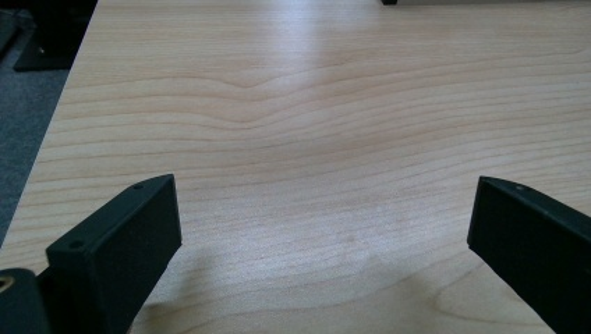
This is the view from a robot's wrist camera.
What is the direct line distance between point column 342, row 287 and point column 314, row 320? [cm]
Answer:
Somewhere around 1.5 centimetres.
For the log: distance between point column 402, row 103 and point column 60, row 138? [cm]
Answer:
Around 16.5 centimetres, point to point.
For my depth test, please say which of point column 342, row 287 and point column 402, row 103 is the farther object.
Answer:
Point column 402, row 103 is further away.
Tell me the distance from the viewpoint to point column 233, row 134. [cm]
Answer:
Estimated at 14.2 centimetres.
